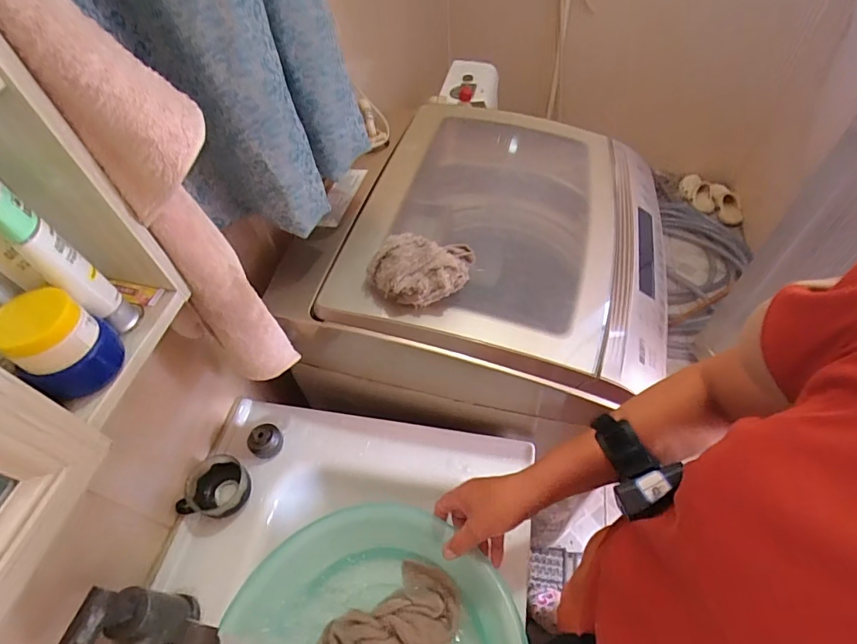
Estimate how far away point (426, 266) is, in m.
0.547
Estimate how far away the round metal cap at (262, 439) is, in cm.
68.2
